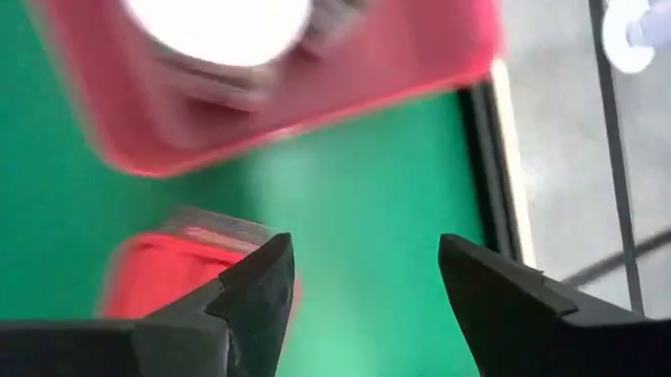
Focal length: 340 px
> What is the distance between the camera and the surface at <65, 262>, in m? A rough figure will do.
0.19m
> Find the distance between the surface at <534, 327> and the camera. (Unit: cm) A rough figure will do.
6cm
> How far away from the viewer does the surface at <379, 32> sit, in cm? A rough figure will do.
23cm
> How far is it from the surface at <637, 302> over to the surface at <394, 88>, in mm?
2115mm
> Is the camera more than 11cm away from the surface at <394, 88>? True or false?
true
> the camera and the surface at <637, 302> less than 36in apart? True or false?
false
